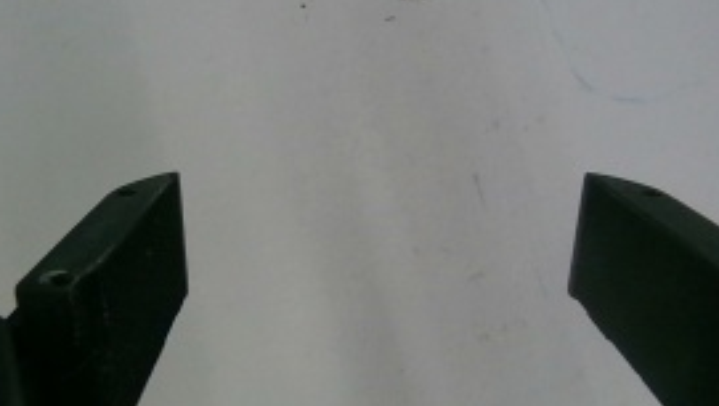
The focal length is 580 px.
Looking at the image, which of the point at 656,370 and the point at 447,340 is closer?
the point at 656,370

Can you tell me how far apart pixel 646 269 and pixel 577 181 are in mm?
196

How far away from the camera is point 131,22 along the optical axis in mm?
255

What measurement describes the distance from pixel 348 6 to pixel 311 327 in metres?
0.149

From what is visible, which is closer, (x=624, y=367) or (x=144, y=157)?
(x=144, y=157)

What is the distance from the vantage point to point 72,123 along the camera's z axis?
9.82 inches

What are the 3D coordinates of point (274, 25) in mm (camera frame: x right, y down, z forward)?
(-40, -83, 263)

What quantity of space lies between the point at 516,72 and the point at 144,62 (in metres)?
0.173

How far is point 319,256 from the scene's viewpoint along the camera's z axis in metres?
0.259

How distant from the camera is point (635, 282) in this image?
92mm

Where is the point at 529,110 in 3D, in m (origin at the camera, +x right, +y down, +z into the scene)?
(0.080, -0.044, 0.275)

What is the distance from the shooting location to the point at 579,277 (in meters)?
0.115

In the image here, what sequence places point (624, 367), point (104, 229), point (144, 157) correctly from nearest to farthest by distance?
point (104, 229)
point (144, 157)
point (624, 367)

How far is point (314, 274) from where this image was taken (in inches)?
10.15

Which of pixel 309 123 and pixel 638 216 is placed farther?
pixel 309 123

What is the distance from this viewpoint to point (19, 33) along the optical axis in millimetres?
249

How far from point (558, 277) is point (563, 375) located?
0.044 metres

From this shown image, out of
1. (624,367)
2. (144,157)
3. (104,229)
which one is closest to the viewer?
(104,229)

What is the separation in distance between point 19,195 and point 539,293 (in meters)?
0.237

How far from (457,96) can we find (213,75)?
114 millimetres

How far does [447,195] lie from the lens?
0.878ft

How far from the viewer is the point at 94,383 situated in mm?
70

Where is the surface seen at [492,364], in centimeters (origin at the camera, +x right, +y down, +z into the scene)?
(5.9, 7.2, 26.5)
